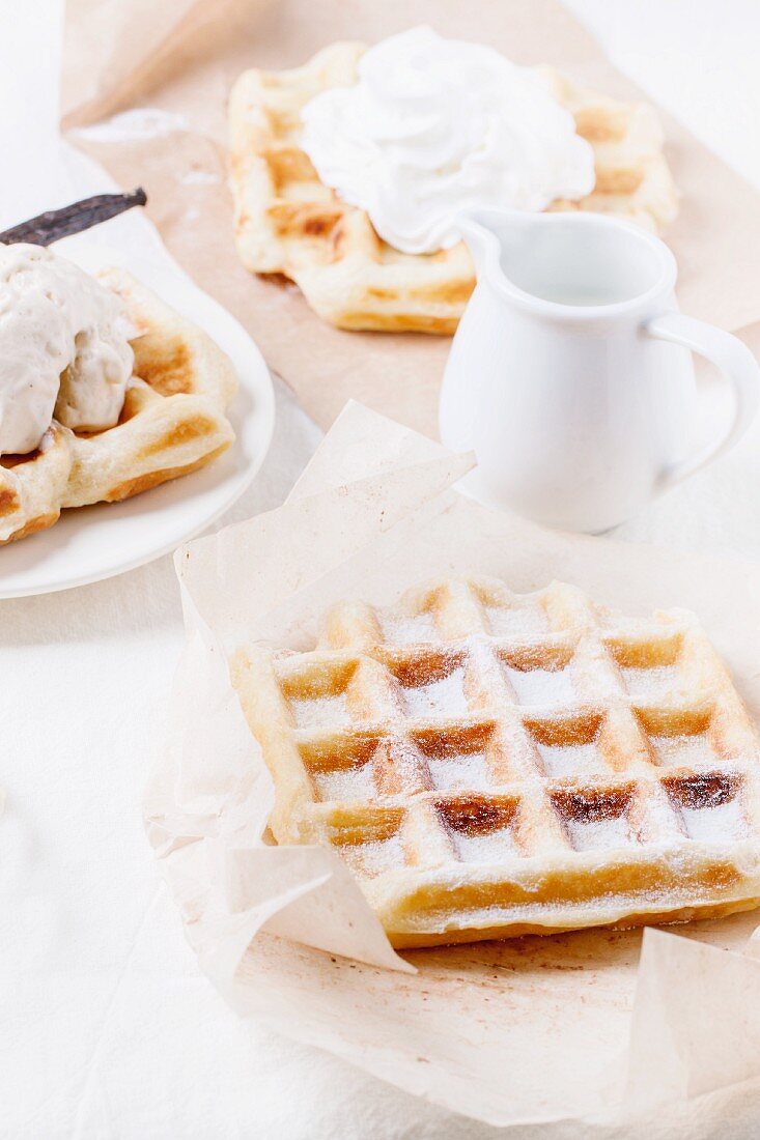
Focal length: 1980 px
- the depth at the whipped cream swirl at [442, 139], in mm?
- around 580 millimetres
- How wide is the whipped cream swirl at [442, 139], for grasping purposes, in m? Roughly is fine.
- around 0.08 metres
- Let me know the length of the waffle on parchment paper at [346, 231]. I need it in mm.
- around 130 millimetres
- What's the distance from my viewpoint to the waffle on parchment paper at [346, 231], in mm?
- around 577 millimetres
